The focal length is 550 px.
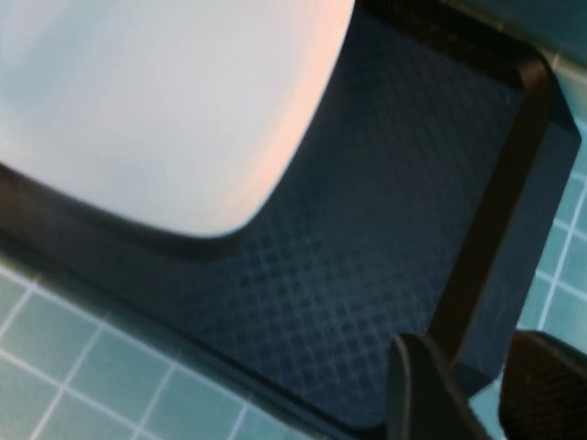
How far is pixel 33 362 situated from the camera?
30.5 cm

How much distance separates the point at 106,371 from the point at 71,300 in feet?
0.154

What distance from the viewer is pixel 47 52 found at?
1.188ft

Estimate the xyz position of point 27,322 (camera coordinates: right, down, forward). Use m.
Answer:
(-0.152, 0.059, 0.312)

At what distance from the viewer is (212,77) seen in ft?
1.215

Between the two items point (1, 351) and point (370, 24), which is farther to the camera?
point (370, 24)

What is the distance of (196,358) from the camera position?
31.7 centimetres

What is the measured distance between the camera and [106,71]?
363mm

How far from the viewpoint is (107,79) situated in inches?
14.23

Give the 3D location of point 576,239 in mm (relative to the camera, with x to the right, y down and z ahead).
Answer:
(187, 13, 377)

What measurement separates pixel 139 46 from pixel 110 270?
0.154 m

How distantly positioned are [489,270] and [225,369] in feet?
0.535

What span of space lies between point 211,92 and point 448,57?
17.3 centimetres

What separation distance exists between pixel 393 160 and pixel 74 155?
0.205 m

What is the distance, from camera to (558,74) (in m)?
0.419

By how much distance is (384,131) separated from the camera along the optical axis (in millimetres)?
381

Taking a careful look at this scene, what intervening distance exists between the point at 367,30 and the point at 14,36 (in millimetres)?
241

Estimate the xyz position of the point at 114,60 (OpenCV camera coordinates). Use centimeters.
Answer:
(-11.9, -10.6, 36.6)

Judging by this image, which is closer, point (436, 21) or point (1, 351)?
point (1, 351)

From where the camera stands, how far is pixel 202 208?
0.330 m
